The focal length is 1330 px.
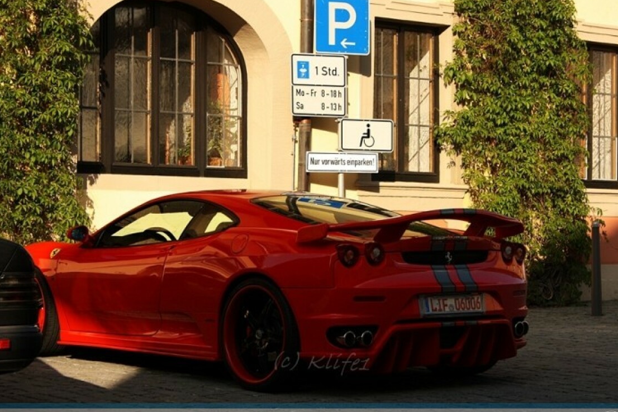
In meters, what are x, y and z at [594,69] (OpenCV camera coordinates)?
(4.24, -2.03, 19.81)

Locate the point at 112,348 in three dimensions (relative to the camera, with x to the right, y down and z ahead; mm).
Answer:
(-1459, 1056, 9924)

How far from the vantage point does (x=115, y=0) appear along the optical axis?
49.0 feet

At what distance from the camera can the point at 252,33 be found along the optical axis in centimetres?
1618

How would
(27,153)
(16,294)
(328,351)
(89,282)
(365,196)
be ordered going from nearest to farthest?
(16,294) < (328,351) < (89,282) < (27,153) < (365,196)

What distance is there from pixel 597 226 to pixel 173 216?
7662 millimetres

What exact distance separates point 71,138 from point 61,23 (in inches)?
48.2

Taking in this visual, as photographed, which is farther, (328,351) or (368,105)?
(368,105)

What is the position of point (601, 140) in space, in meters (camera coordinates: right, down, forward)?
(4.36, -0.97, 19.87)

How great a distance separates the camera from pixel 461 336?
8771 mm

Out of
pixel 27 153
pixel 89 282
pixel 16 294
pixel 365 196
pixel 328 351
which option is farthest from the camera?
pixel 365 196

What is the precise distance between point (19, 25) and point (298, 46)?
3877 millimetres

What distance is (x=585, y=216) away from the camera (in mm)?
18624

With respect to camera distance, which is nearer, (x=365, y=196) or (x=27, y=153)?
(x=27, y=153)

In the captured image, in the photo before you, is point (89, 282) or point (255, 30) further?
point (255, 30)

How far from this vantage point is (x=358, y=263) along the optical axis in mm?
8356

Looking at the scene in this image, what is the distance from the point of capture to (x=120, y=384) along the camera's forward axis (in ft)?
29.4

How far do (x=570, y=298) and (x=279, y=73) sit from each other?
522 cm

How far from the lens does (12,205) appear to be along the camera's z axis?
13.8 meters

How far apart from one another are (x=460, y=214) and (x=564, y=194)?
1002 cm

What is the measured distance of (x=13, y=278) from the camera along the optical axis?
7.02 metres

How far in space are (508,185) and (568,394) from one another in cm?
935

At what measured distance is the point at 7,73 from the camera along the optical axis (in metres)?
13.8
